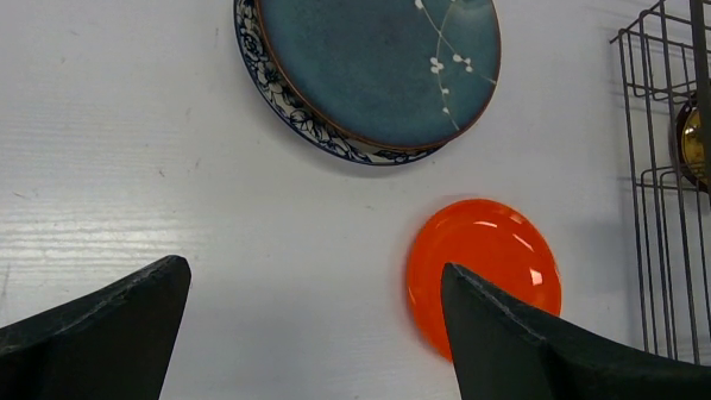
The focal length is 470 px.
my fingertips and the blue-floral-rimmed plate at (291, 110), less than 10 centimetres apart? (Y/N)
N
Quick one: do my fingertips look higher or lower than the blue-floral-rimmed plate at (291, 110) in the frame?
lower
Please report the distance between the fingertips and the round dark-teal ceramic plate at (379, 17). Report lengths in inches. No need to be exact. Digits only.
12
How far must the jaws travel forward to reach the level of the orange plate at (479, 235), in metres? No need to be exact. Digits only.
0.17
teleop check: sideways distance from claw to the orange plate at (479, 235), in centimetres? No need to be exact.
14 to the right
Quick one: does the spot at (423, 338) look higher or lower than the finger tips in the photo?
lower
